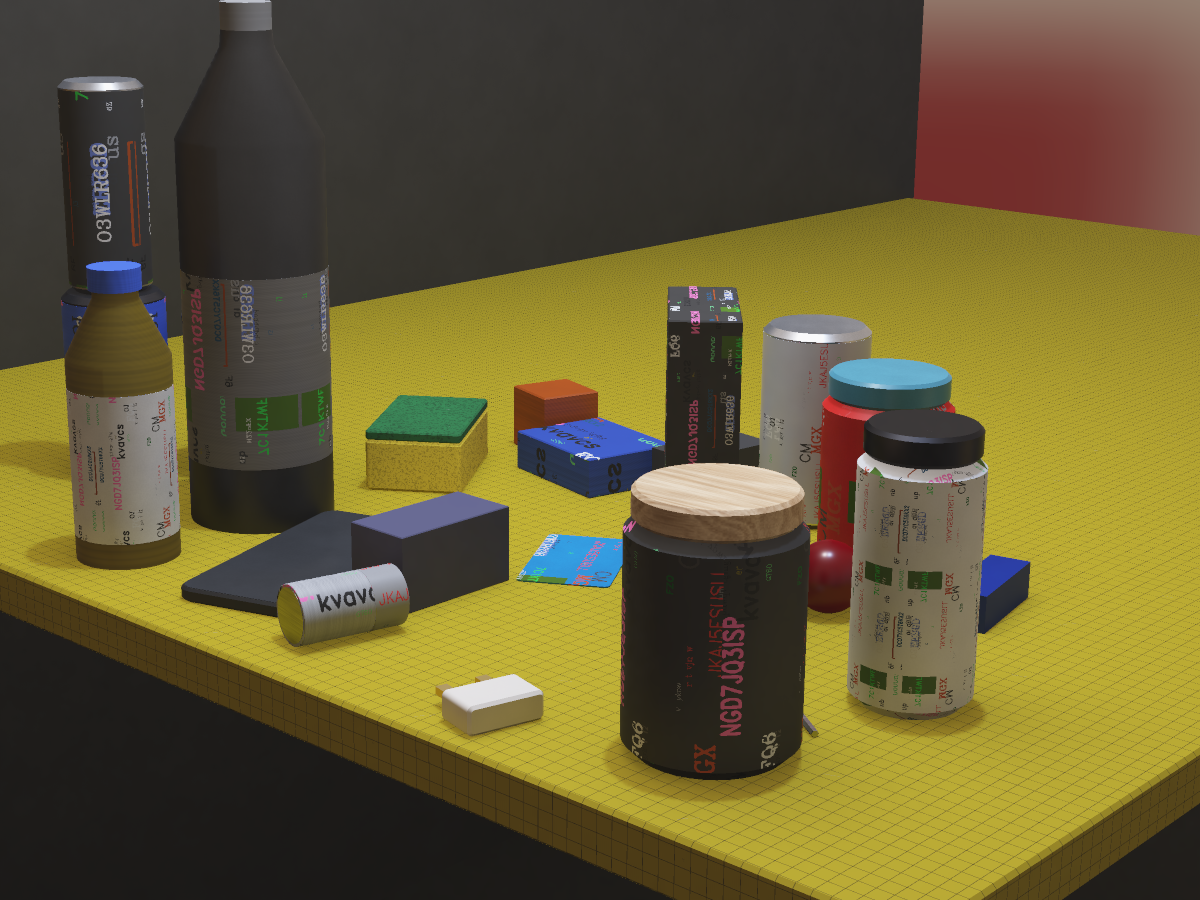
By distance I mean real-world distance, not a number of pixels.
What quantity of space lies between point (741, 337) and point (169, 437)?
346mm

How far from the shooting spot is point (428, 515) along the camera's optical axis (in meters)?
1.122

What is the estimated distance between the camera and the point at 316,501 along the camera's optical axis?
4.078 feet

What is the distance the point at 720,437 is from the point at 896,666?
0.529ft

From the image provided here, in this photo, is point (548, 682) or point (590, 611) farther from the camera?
point (590, 611)

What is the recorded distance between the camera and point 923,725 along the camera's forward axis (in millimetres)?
961

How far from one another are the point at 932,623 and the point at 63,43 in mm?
967

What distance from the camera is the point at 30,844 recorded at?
1734 mm

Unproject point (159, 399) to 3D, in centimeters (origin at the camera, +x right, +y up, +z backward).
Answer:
(-24.8, 2.8, -115.0)

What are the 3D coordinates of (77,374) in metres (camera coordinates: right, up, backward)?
(-0.291, 0.042, -1.137)

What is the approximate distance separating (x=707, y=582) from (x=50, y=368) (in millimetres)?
911

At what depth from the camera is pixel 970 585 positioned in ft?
3.125

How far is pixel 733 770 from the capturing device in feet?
2.930

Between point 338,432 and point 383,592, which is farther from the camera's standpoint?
point 338,432

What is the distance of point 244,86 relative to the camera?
1.173 meters

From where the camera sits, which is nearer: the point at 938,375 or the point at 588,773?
the point at 588,773

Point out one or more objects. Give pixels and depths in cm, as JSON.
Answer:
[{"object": "card", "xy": [575, 561], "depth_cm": 118.3}, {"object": "battery", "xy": [342, 604], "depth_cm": 104.5}]

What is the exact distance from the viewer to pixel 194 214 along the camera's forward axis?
1.186 meters
